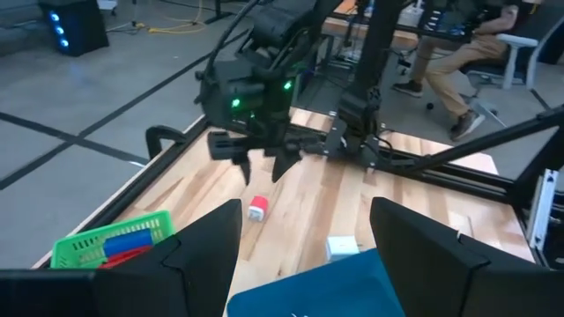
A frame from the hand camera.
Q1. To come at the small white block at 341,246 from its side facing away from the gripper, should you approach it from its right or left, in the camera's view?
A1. Right.

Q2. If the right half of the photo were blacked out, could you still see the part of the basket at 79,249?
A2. Yes.

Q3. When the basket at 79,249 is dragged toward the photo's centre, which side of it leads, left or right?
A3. Right.

